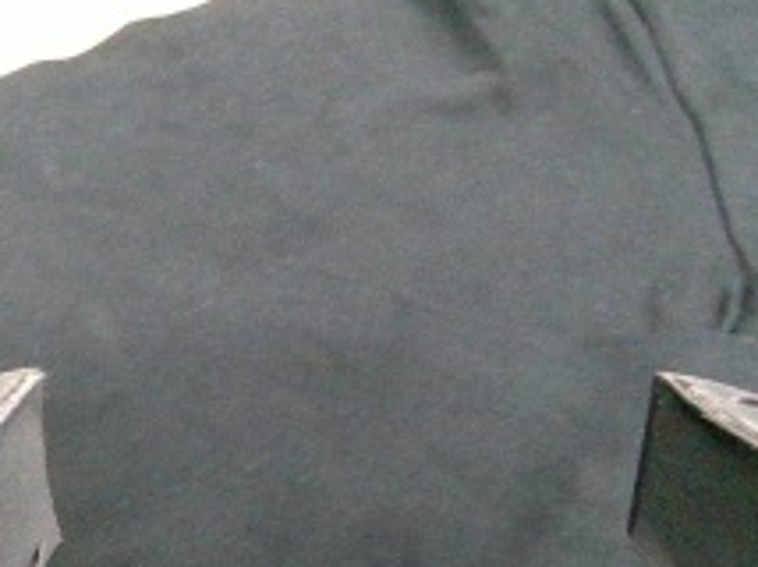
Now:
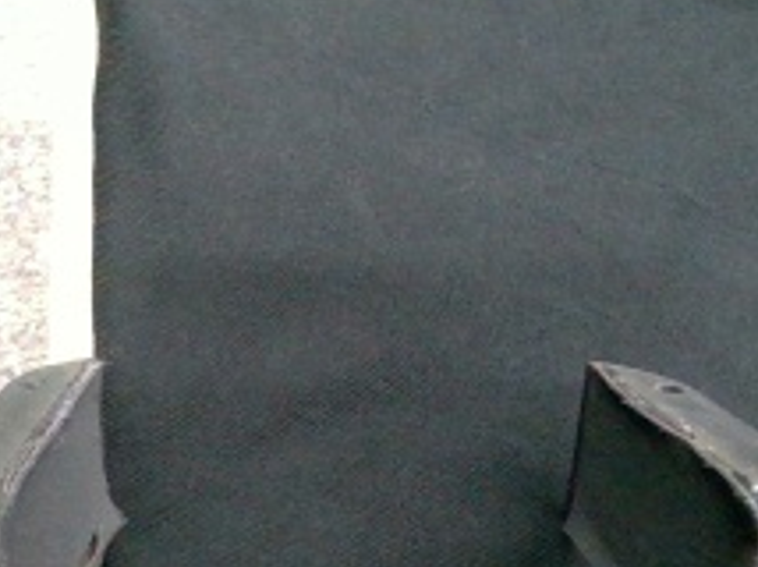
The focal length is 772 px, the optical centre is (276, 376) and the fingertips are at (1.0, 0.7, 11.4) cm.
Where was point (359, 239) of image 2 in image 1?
[101, 365]
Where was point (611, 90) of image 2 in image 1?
[339, 201]
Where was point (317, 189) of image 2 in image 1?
[61, 320]
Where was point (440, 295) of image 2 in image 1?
[179, 411]
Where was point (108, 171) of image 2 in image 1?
out of view
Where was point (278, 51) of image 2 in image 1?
[23, 191]
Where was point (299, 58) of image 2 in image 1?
[45, 196]
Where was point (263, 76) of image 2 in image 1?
[9, 217]
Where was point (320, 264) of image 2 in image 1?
[63, 392]
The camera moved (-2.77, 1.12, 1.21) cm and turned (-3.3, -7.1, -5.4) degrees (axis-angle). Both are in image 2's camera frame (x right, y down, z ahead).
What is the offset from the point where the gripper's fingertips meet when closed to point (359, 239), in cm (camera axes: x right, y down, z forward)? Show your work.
Match in image 1: (101, 365)
Lens distortion: small
Without the rotation = (101, 365) rotated by (3.3, 7.1, 5.4) degrees = (203, 309)
Parallax in x = 203 − 359 = -156 px
Pixels from centre = 203 − 276 = -73 px
Depth = (focal length × move right − pixels from centre × move ahead) ÷ parallax = (772 × (-2.77) − (-73) × 1.21) ÷ (-156) = (-2138.44 − (-88.33)) ÷ (-156) = -2050.11 ÷ (-156) = 13.1 cm
Right of the camera = (x − centre x) × depth ÷ focal length = (359 − 276) × 13.1 ÷ 772 = 1.4 cm
Down from the camera = (y − centre y) × depth ÷ focal length = (239 − 376) × 13.1 ÷ 772 = -2.3 cm
Offset = (right, down, depth) − fingertips = (1.4, -2.3, 13.1) − (1.0, 0.7, 11.4) = (0.4, -3.0, 1.7) cm
Between the fingers? no
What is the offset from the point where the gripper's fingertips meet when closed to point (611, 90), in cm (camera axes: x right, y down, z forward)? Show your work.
Match in image 1: (339, 201)
Lens distortion: small
Without the rotation = (339, 201) rotated by (3.3, 7.1, 5.4) degrees = (457, 161)
Parallax in x = 457 − 611 = -154 px
Pixels from centre = 457 − 276 = 181 px
Depth = (focal length × move right − pixels from centre × move ahead) ÷ parallax = (772 × (-2.77) − 181 × 1.21) ÷ (-154) = (-2138.44 − 219.01) ÷ (-154) = -2357.45 ÷ (-154) = 15.3 cm
Right of the camera = (x − centre x) × depth ÷ focal length = (611 − 276) × 15.3 ÷ 772 = 6.6 cm
Down from the camera = (y − centre y) × depth ÷ focal length = (90 − 376) × 15.3 ÷ 772 = -5.7 cm
Offset = (right, down, depth) − fingertips = (6.6, -5.7, 15.3) − (1.0, 0.7, 11.4) = (5.6, -6.4, 3.9) cm
Between the fingers? no
